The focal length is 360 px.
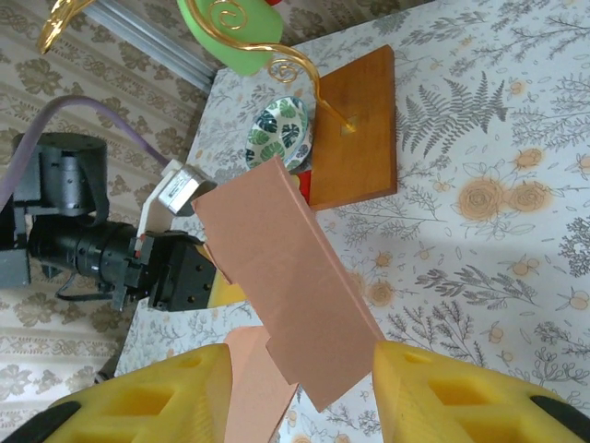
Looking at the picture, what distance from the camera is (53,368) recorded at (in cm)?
72.9

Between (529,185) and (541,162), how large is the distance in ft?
0.075

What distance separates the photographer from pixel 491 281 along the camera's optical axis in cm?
33.0

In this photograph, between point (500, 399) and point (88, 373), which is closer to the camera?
point (500, 399)

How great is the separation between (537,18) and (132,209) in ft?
2.570

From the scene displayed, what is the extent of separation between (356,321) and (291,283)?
0.100ft

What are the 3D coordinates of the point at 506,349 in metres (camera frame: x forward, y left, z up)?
(0.307, -0.180, -0.110)

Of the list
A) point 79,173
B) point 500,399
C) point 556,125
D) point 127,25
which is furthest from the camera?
point 127,25

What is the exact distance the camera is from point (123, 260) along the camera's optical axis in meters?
0.308

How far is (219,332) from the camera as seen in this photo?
0.559 metres

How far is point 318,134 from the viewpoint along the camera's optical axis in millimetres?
515

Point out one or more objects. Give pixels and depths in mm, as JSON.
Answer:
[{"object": "raised panel", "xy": [287, 278], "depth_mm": 149}, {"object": "leaf-patterned bowl", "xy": [281, 129], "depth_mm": 569}]

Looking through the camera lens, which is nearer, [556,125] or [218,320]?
[556,125]

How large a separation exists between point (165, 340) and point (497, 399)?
2.216 ft

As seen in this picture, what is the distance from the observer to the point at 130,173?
797 mm

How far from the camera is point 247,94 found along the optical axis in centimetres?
71.0

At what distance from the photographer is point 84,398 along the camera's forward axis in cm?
6.5

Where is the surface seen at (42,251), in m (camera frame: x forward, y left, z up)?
(0.320, 0.229, -0.027)
